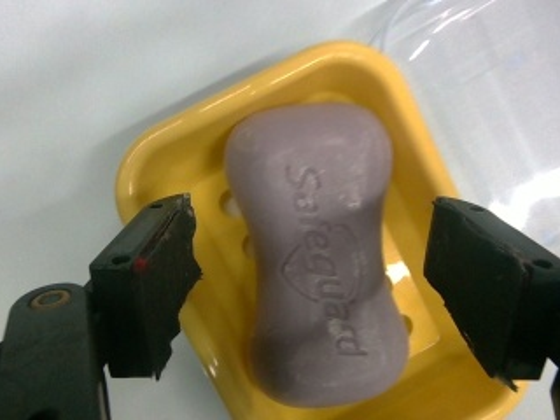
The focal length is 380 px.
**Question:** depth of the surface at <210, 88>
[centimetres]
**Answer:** Measured from the camera, the surface at <210, 88> is 14.3 cm away.

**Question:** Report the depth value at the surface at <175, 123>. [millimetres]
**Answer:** The surface at <175, 123> has a depth from the camera of 115 mm.

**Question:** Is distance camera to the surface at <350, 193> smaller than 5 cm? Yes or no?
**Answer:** No

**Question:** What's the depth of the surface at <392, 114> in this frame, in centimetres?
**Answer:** From the lens, the surface at <392, 114> is about 12.2 cm away.

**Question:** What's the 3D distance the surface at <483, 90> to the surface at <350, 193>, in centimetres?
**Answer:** From the surface at <483, 90> to the surface at <350, 193> it is 8.0 cm.

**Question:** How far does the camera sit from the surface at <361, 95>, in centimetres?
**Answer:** From the viewpoint of this photo, the surface at <361, 95> is 13.0 cm away.

